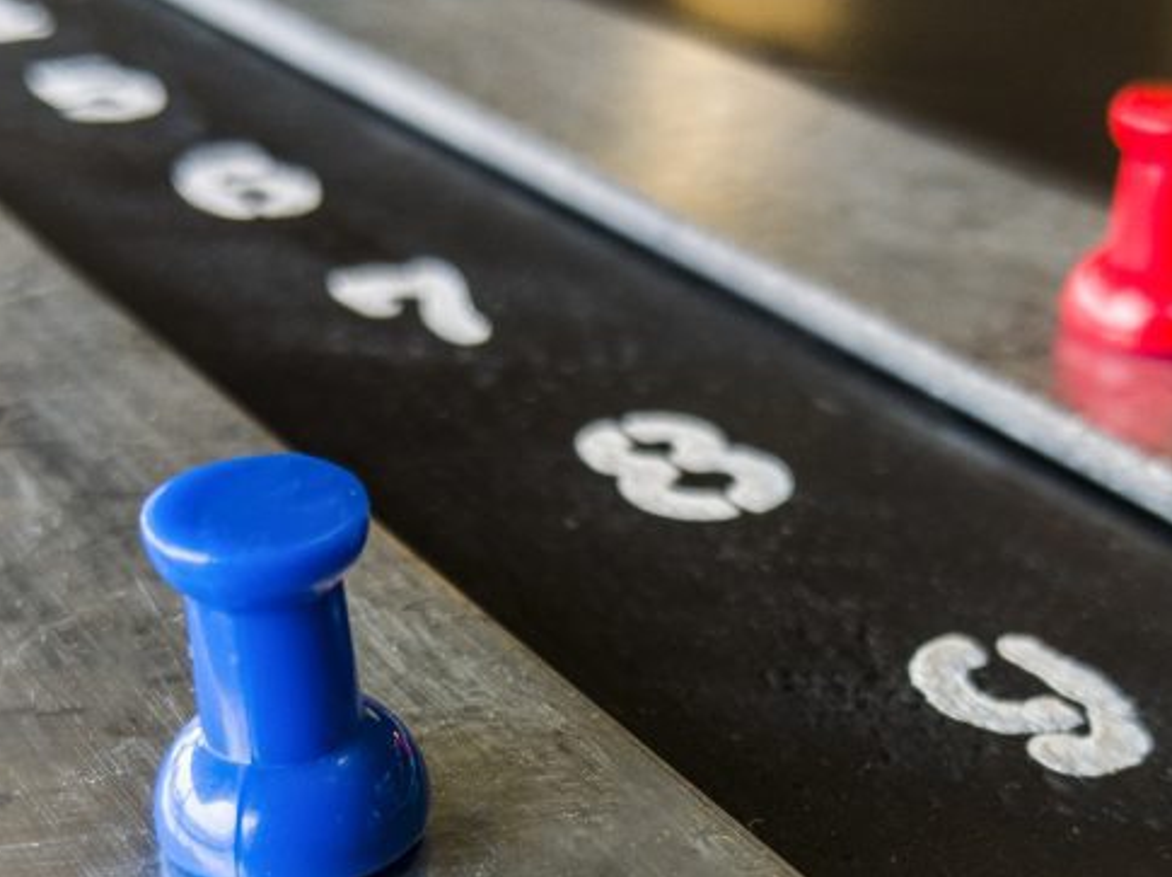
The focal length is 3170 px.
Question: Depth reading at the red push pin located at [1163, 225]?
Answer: about 7.6 inches

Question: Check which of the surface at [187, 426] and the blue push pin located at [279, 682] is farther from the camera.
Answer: the surface at [187, 426]

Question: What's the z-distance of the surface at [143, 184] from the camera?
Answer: about 9.1 inches

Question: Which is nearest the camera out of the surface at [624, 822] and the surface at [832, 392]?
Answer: the surface at [624, 822]

